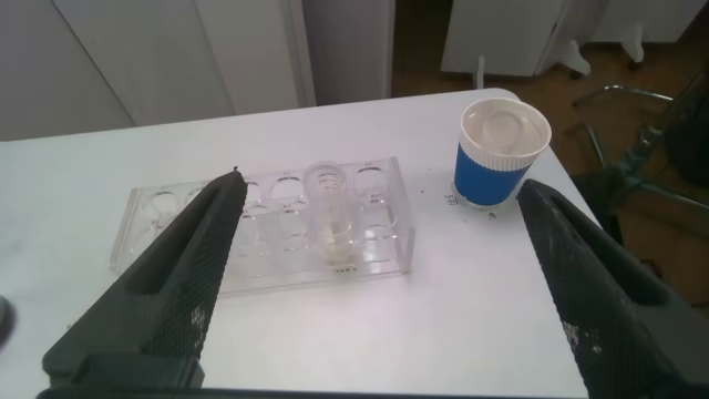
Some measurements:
Input: Work out whether the spot at x=613, y=198 or the spot at x=568, y=77 is the more distant one.
(A) the spot at x=568, y=77
(B) the spot at x=613, y=198
Output: (A) the spot at x=568, y=77
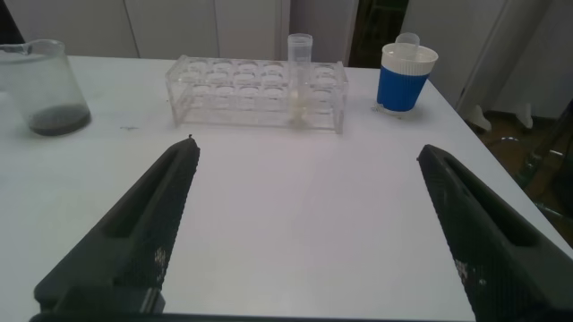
Input: Work out whether the spot at x=261, y=280 or the spot at x=398, y=97 is the more distant one.
(A) the spot at x=261, y=280
(B) the spot at x=398, y=97
Output: (B) the spot at x=398, y=97
